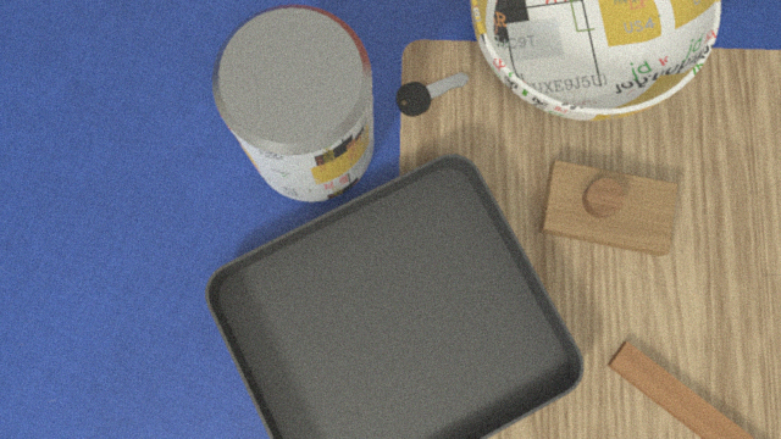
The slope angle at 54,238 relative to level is 0°.
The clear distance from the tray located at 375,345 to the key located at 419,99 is 0.035 m.
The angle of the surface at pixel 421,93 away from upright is 89°.
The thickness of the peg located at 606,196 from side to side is 0.021 m.
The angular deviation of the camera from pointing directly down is 11°.
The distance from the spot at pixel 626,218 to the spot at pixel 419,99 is 0.143 m.
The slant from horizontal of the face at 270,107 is 0°.
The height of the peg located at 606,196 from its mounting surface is 0.011 m.
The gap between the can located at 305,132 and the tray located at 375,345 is 0.011 m.
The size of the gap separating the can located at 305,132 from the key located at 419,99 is 0.020 m.
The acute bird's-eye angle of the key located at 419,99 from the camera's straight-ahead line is 63°.
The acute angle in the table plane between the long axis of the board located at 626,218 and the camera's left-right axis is 11°.
